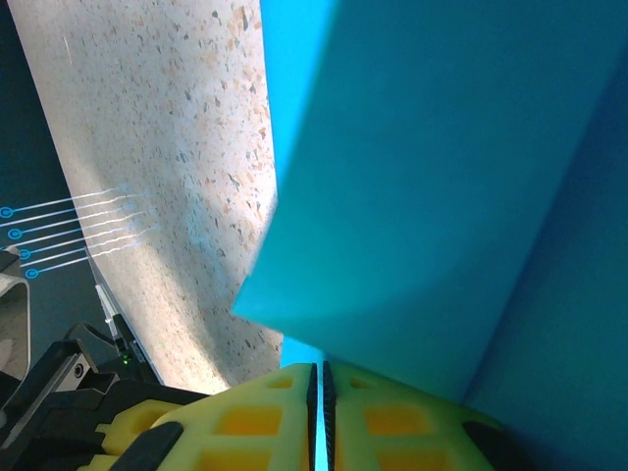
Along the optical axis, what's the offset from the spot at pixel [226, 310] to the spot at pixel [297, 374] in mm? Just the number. -75
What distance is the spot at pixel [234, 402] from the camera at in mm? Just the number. 69
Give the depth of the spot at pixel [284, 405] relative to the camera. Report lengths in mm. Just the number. 68
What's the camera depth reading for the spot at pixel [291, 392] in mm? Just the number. 73
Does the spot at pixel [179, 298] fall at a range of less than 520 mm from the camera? Yes.
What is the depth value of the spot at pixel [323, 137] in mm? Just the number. 73
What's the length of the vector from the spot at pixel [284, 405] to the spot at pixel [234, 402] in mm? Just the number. 9
